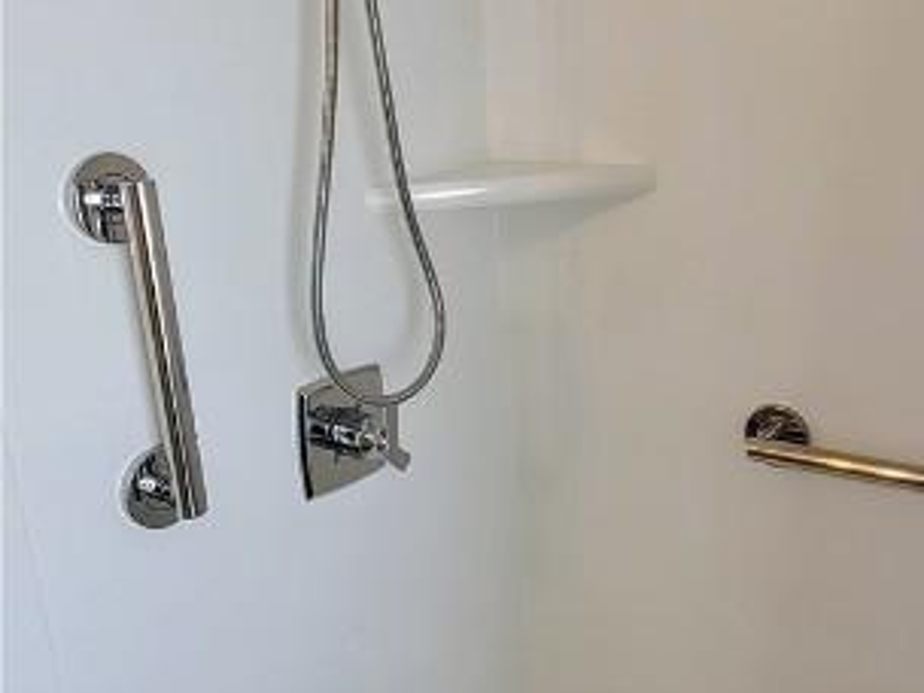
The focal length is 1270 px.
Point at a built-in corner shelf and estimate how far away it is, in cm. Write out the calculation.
Position in the image: (524, 186)
Edges: (369, 193), (655, 177)
Span in pixels = √((655 - 369)² + (193 - 177)²) = 286 px
Physical span ≈ 28.5 cm
Depth = focal length · physical span / span in pixels = 1270 · 28.5 / 286 = 126.6 cm
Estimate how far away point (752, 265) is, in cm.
130.8
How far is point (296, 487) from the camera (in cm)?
122.5
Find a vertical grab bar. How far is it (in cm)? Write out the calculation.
Position in the image: (141, 229)
Edges: (113, 156), (180, 518)
Span in pixels = √((180 - 113)² + (518 - 156)²) = 368 px
Physical span ≈ 29.5 cm
Depth = focal length · physical span / span in pixels = 1270 · 29.5 / 368 = 101.8 cm
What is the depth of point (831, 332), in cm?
127.3
